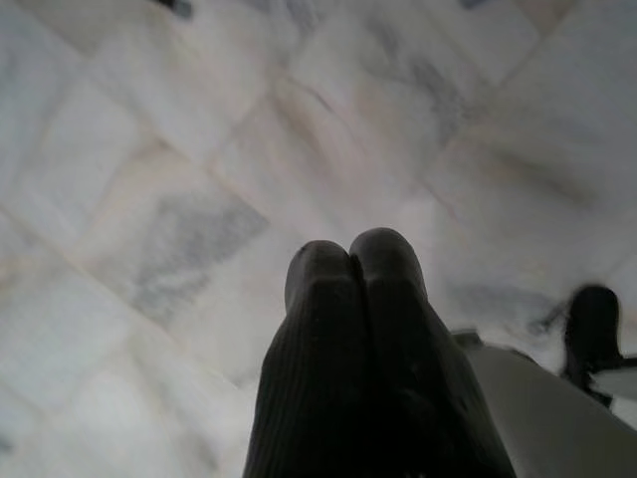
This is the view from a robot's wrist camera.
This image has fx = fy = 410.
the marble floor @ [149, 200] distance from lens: 65.3 centimeters
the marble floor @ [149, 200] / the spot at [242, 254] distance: 17.6 centimeters
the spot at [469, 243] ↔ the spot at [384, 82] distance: 28.4 centimeters
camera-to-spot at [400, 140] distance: 62.8 centimeters
